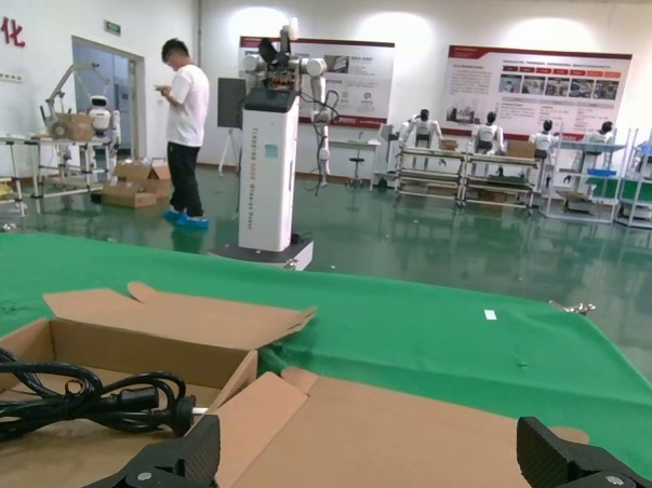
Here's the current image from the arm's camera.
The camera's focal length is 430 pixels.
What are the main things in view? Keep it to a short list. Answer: open cardboard box, black cable, green cloth, standing person, robots, wall posters
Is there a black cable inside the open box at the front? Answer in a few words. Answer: Yes, there is.
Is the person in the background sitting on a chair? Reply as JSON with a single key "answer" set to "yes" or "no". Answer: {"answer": "no"}
If I'm looking through this camera, how far away is the lid at <420, 444>? Answer: 1.2 feet
